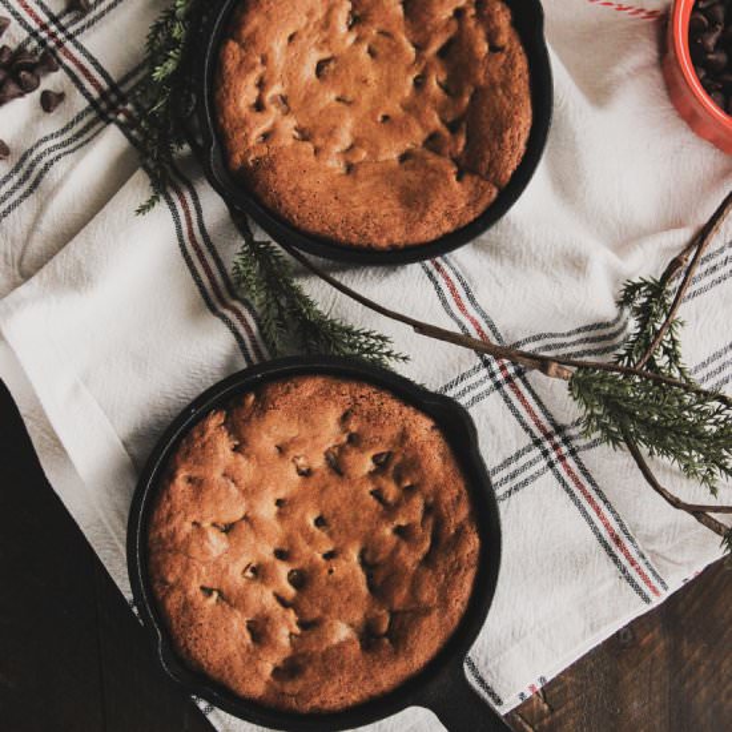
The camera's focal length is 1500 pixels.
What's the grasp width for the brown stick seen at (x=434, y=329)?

5 mm

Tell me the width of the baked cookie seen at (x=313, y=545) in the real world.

145 mm

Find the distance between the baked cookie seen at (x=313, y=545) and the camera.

651 mm

